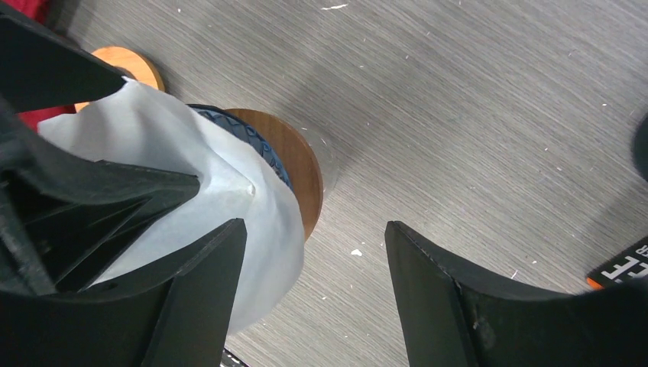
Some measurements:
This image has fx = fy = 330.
depth from camera for the surface at column 374, row 125
Answer:
Approximately 12.7 inches
What's the distance from my viewpoint to the surface at column 31, row 61?
Answer:
Approximately 5.8 inches
Please compute the straight-line distance between the surface at column 186, row 40 and the surface at column 224, row 236.
Answer:
Approximately 11.6 inches
What's the distance to the surface at column 186, row 40 from the camera position?
Answer:
Approximately 13.4 inches
Report the depth value at the surface at column 224, row 236.
Answer:
Approximately 4.8 inches
